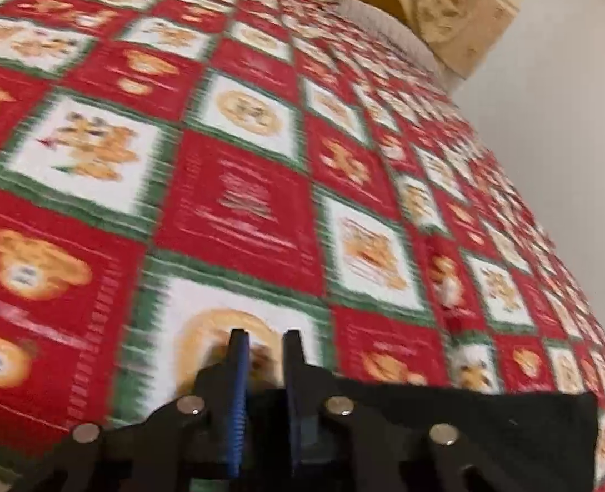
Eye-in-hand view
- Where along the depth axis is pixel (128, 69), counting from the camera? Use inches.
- Looks like 7.5 in.
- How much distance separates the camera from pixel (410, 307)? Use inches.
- Depth: 8.1 in.
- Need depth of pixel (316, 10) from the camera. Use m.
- Roughly 0.823 m from the viewpoint.
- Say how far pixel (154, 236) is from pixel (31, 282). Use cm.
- ~5.5 cm
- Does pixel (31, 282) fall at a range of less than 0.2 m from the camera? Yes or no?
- yes
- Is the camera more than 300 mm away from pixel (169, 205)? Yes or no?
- no
